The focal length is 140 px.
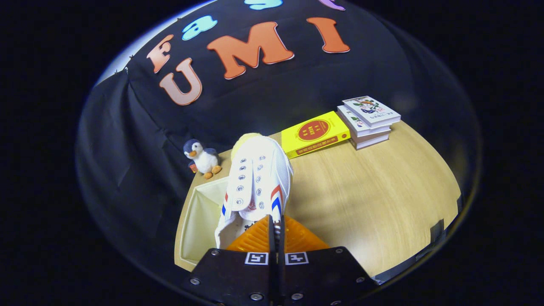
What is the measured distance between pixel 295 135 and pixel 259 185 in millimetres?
462

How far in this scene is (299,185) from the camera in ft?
1.44

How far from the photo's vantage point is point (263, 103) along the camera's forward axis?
680 mm

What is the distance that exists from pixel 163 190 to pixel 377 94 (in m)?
1.58

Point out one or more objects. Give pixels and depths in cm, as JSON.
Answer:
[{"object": "open cream box", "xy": [199, 221], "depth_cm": 31.3}, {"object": "wooden table", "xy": [374, 200], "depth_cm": 28.9}, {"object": "yellow book", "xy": [315, 133], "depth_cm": 52.9}, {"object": "toy penguin", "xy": [202, 158], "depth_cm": 59.6}, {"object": "white shoe", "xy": [259, 178], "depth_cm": 16.5}]

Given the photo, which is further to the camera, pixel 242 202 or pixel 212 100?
pixel 212 100

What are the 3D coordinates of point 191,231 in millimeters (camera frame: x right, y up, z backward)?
(-223, -219, -267)

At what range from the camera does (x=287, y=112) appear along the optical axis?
28.19 inches

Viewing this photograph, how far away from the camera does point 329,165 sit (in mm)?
455

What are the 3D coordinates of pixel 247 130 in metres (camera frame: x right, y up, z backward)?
(-0.178, 0.190, -0.803)

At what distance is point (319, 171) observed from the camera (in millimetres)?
454

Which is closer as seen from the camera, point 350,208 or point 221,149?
point 350,208

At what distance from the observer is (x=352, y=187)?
1.168ft

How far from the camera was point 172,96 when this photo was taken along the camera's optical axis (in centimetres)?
60.5

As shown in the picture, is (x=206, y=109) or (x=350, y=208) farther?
(x=206, y=109)

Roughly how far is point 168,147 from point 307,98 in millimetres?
996

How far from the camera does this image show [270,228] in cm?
11.3

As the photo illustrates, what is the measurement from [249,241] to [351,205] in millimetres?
319
